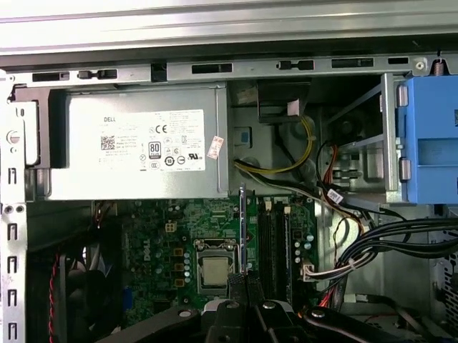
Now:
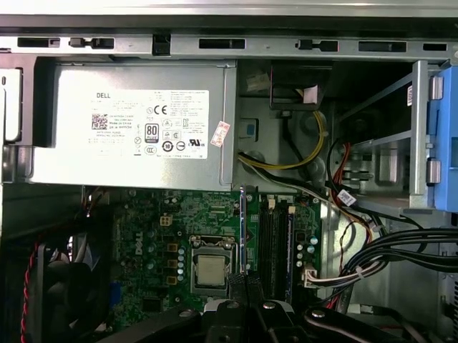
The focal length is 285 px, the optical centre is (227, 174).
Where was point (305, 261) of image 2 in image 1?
[302, 257]
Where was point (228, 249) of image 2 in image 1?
[230, 250]
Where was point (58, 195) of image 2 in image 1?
[71, 210]
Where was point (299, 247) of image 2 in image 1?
[296, 244]
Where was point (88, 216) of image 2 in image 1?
[99, 227]
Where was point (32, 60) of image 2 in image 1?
[46, 92]
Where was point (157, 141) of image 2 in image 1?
[159, 157]
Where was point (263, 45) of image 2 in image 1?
[248, 67]
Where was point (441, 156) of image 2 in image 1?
[410, 155]
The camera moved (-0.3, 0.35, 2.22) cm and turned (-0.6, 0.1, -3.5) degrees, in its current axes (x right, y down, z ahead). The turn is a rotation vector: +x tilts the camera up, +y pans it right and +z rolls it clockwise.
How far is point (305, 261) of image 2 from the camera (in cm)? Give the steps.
In image 1: (302, 257)
Lens distortion: small
With the camera's turn undone = (302, 257) rotated by (0.6, -0.1, 3.5) degrees = (296, 258)
Shift in x = 296 − 305 = -9 px, too small to triangulate
Depth ≈ 30.3 cm
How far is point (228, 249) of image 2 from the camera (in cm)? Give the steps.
In image 1: (230, 250)
Lens distortion: small
With the camera's turn undone = (230, 250) rotated by (0.6, -0.1, 3.5) degrees = (225, 247)
Shift in x = 225 − 228 = -3 px, too small to triangulate
Depth ≈ 31.2 cm
